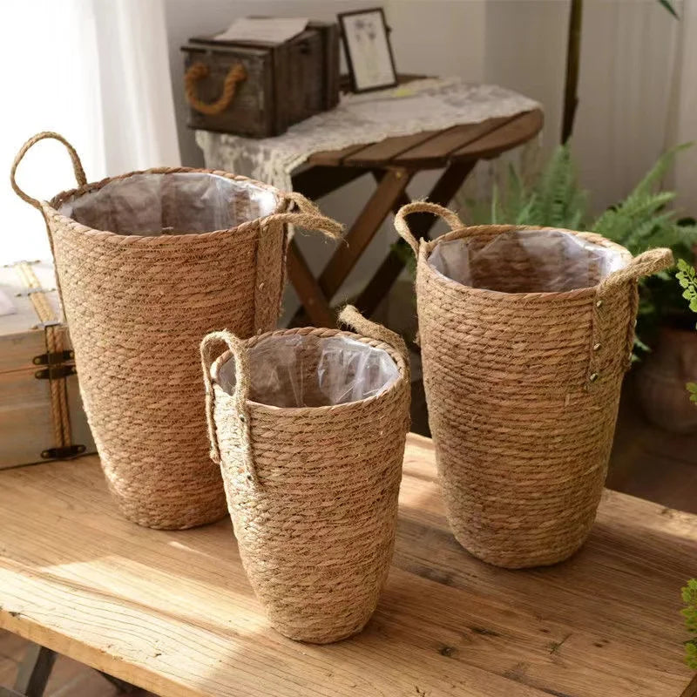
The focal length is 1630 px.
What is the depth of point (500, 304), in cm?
166.0
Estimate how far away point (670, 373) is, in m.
2.860
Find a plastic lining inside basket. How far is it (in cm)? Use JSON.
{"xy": [170, 203], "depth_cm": 192.6}
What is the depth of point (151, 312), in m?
1.736
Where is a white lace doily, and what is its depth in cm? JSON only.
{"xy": [361, 125], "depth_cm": 256.8}
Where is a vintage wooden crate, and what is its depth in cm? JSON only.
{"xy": [261, 81], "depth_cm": 246.3}
